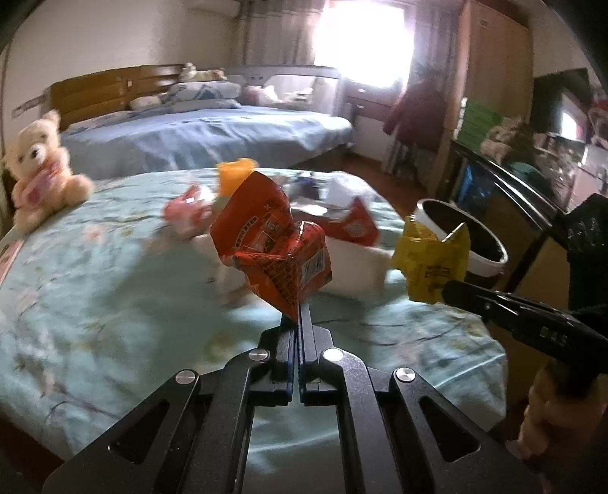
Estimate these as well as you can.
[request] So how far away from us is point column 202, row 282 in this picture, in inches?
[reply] Close to 8.4 inches.
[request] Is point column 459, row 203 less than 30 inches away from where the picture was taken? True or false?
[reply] false
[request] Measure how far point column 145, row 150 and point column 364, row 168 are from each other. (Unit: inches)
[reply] It comes to 86.9 inches.
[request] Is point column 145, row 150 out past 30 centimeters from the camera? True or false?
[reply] true
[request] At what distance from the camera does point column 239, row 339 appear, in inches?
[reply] Roughly 6.7 inches.
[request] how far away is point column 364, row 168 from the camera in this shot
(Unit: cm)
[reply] The depth is 226.0 centimeters.
